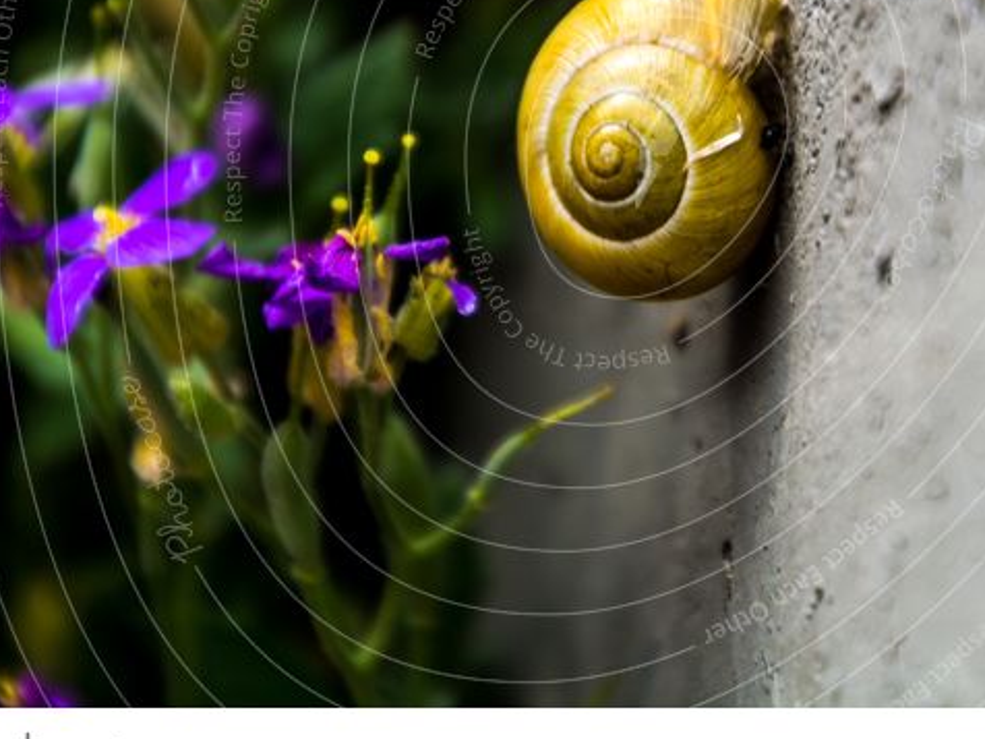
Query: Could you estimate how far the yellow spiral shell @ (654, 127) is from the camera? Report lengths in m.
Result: 0.15
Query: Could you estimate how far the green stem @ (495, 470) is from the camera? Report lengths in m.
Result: 0.15
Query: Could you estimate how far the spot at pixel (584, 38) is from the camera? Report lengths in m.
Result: 0.16
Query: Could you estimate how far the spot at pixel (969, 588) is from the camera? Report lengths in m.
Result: 0.15
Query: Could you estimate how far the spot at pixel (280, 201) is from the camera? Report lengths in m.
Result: 0.18
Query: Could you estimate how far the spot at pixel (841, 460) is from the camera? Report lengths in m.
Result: 0.15
